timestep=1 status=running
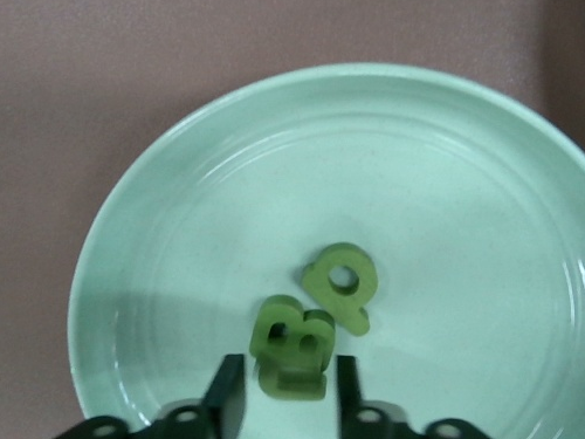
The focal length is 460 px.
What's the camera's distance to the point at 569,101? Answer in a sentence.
It's 153 mm away.

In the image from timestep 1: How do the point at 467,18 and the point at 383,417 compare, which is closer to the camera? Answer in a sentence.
That would be the point at 383,417.

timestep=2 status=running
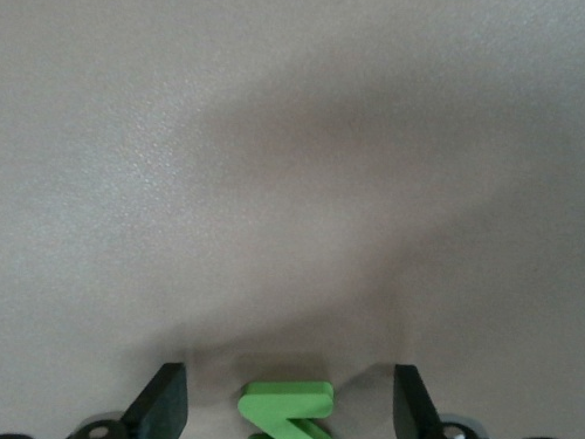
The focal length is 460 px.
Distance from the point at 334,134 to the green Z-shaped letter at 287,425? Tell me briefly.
Estimated: 99 mm.

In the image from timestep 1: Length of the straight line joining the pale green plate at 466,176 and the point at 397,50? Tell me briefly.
Close to 49 mm.

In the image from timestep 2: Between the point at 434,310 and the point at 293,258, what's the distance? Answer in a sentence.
The distance is about 52 mm.

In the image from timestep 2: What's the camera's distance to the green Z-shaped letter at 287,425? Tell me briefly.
153 mm, roughly.

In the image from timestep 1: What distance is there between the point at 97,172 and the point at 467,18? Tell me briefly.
Approximately 141 mm.

